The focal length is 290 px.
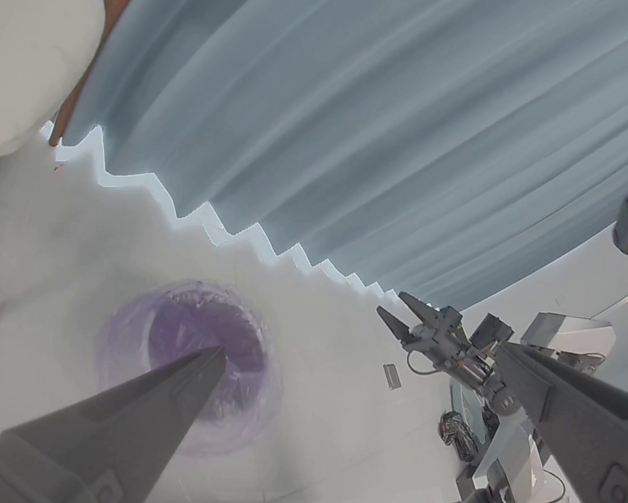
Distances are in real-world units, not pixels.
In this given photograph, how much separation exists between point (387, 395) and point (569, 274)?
197.0cm

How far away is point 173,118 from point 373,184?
55.9 centimetres

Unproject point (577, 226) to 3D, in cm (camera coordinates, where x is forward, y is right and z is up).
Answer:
(144.7, 173.5, 10.8)

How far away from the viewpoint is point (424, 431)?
4.086 feet

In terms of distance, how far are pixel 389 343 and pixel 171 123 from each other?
133.2 cm

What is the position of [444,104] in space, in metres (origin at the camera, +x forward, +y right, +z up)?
(0.656, 0.344, 0.388)

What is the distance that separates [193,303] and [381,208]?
28.49 inches

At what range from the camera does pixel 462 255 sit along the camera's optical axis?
1.391m

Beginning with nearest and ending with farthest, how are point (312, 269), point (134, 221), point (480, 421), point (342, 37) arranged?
point (342, 37), point (134, 221), point (312, 269), point (480, 421)

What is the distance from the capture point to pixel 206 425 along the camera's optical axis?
0.386 m

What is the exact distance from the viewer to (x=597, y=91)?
558 mm

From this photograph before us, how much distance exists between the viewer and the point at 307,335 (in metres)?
1.011

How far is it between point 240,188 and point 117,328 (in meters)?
0.529

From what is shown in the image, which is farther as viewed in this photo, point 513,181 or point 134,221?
point 513,181

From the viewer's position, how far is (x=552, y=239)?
151.2 cm

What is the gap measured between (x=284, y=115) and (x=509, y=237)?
136.9 centimetres

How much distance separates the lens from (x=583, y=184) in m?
1.022

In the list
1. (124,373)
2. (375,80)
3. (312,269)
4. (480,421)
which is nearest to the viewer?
(124,373)

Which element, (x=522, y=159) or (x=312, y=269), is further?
(x=312, y=269)

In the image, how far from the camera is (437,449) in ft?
4.050

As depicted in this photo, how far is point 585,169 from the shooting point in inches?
35.89

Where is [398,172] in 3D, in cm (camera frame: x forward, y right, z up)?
(77.7, 23.8, 22.3)
